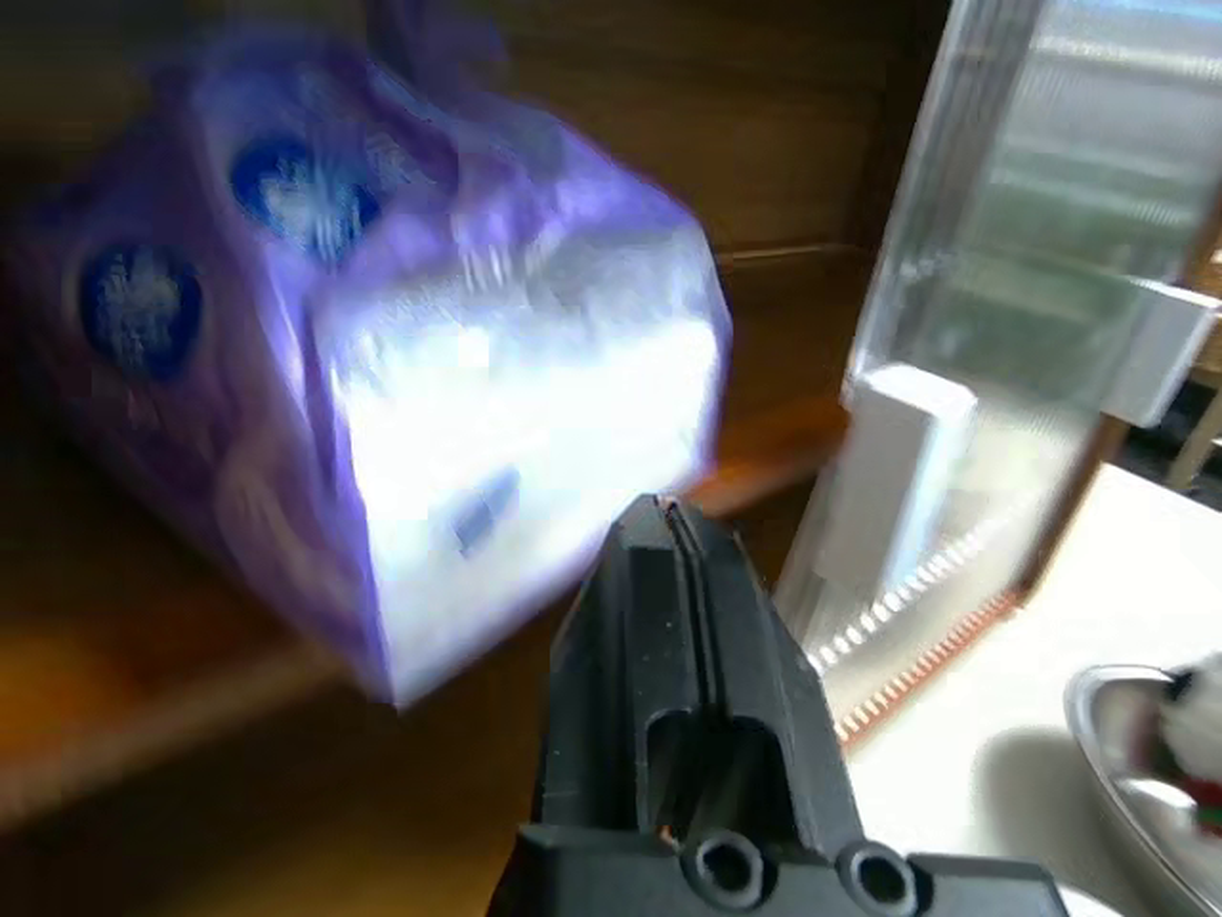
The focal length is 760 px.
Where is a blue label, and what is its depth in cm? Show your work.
Location: (142, 297)
Opposite edges: (140, 245), (140, 375)
Apparent size = 375 - 245 = 130 px
True size ≈ 2.0 cm
Depth = focal length · true size / apparent size = 760 · 2.0 / 130 = 11.7 cm
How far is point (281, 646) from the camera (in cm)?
11.7
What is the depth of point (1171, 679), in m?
0.341
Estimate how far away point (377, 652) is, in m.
0.112
